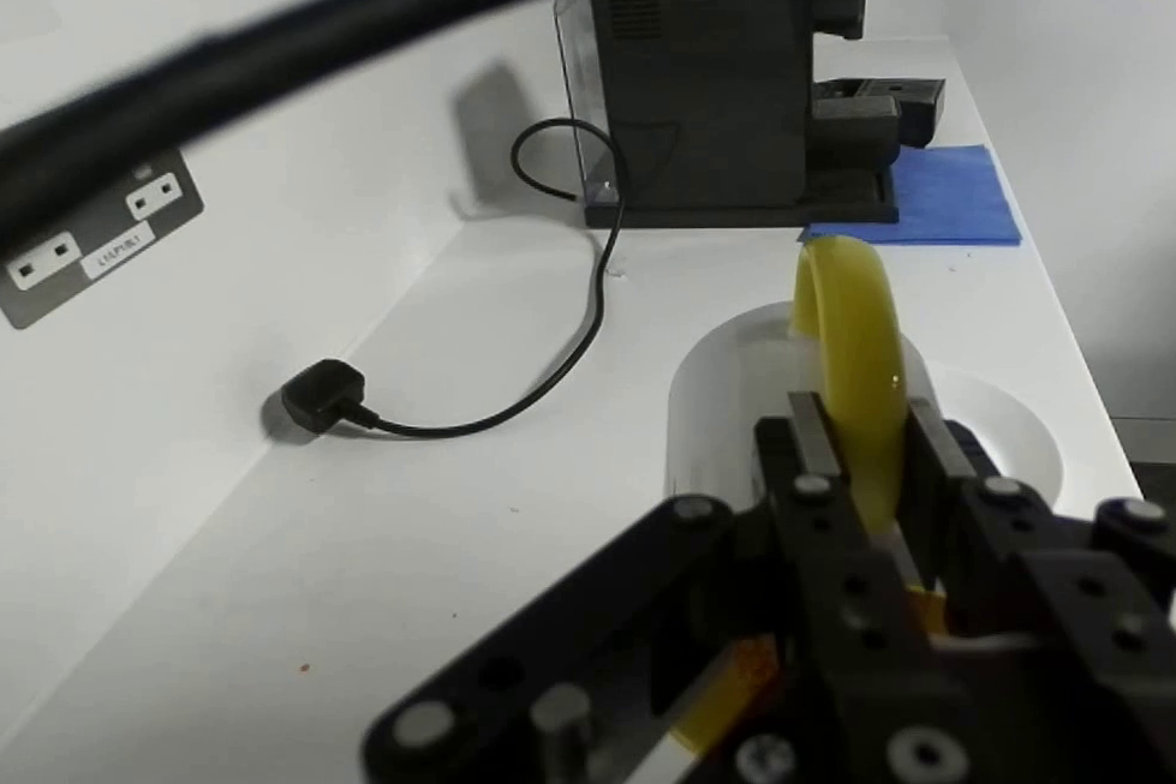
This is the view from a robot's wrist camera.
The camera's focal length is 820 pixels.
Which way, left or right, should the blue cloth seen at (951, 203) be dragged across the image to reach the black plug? left
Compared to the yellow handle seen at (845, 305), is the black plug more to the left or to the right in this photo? left
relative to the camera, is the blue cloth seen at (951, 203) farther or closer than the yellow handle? farther
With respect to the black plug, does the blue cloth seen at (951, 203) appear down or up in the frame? up
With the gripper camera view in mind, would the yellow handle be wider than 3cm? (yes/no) No.
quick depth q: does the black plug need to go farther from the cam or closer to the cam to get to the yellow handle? closer
